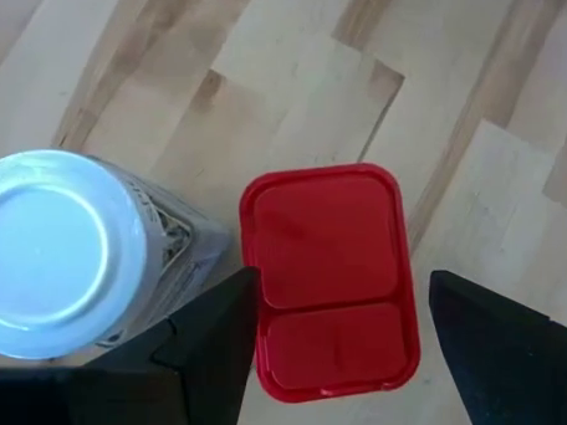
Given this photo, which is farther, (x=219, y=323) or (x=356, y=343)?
(x=356, y=343)

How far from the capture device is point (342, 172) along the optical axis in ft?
0.379

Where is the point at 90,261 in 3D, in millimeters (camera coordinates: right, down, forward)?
(-40, 10, 87)

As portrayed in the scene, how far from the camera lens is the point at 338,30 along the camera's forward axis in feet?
0.662

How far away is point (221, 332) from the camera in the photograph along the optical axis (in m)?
0.076

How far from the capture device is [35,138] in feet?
0.654

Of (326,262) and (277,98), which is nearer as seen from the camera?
(326,262)

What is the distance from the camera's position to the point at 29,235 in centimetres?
8.7

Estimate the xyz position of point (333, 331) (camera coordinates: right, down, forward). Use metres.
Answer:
(0.014, 0.033, 0.111)

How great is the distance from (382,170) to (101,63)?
0.158 meters

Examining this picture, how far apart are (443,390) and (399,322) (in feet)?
0.342

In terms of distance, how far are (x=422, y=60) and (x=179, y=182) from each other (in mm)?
136

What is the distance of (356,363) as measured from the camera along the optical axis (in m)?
0.110

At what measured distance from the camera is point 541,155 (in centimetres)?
19.6

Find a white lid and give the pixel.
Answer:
(26, 251)

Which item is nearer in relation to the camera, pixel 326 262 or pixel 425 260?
pixel 326 262

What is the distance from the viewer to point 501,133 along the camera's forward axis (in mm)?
197
